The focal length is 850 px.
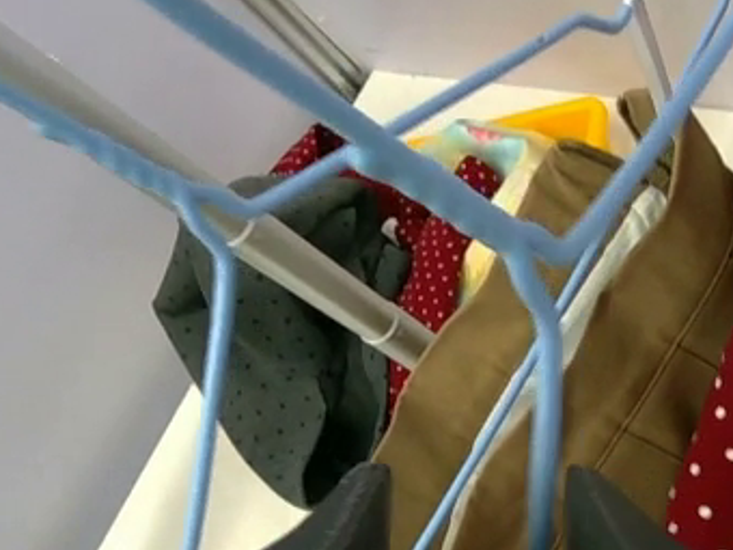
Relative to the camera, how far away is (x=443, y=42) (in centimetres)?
82.9

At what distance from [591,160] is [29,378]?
686 millimetres

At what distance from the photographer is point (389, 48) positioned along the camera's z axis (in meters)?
0.915

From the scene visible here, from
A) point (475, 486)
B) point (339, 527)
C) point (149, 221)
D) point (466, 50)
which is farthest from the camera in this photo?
point (149, 221)

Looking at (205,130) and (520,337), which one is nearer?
(520,337)

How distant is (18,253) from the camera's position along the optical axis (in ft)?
2.745

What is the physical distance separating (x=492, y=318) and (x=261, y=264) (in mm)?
104

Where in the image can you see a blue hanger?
(542,408)

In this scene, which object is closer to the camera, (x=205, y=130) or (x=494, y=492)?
(x=494, y=492)

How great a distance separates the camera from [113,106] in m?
0.299

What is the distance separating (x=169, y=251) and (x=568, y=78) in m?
0.449

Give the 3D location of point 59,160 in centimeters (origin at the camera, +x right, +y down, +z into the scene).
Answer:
(-28.1, -10.3, 84.2)

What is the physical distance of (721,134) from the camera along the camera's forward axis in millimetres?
656

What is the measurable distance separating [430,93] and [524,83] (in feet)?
0.412

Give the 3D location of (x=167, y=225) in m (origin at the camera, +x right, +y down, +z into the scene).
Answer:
(-0.204, -0.049, 0.924)

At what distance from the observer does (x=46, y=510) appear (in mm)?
905

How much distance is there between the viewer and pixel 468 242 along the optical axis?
632 millimetres

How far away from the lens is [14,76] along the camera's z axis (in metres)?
0.279
